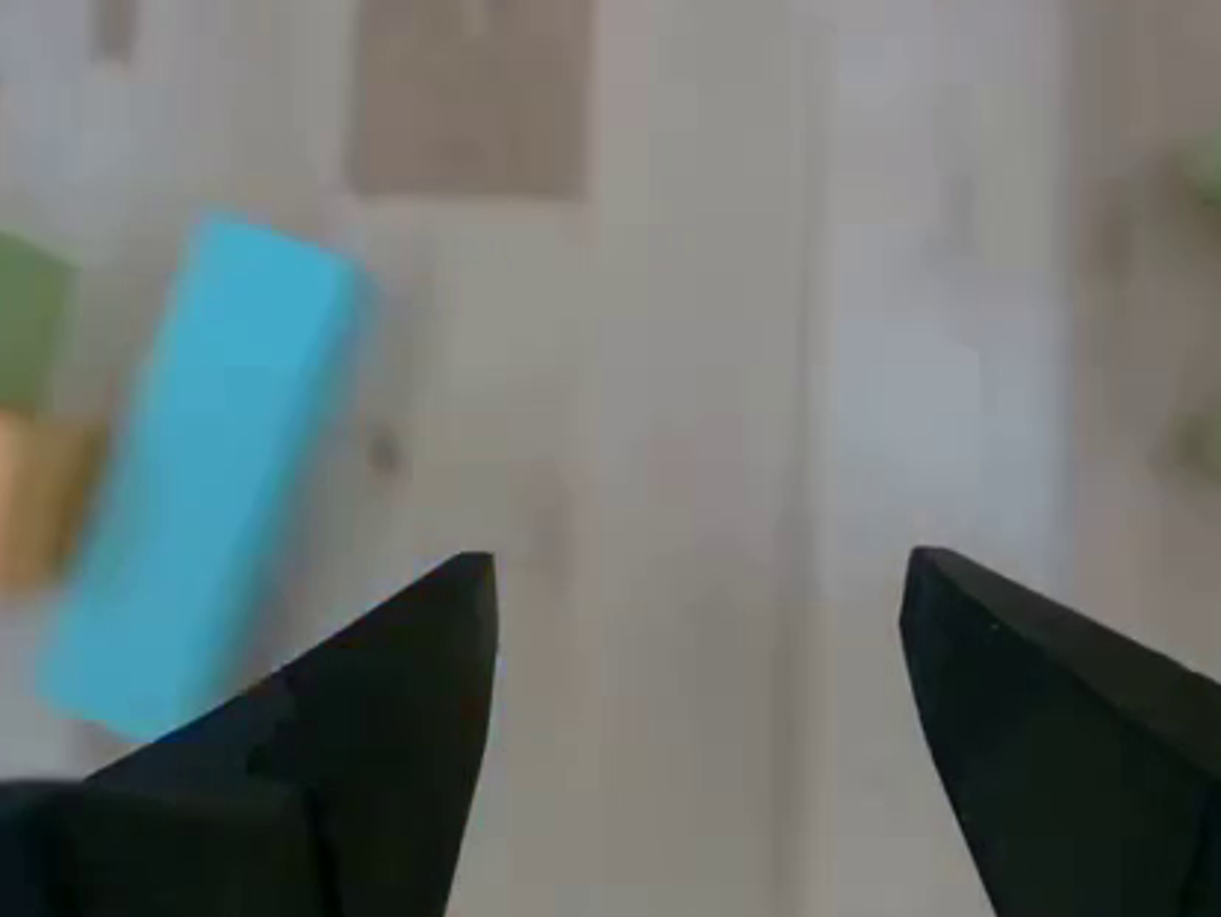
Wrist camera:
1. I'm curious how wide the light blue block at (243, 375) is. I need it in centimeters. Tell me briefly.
The light blue block at (243, 375) is roughly 3.2 cm across.
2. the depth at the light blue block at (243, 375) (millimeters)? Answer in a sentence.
The camera sees the light blue block at (243, 375) at a depth of 166 mm.
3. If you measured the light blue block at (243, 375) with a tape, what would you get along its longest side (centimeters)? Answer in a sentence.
Based on the photo, the length of the light blue block at (243, 375) is estimated at 8.9 cm.
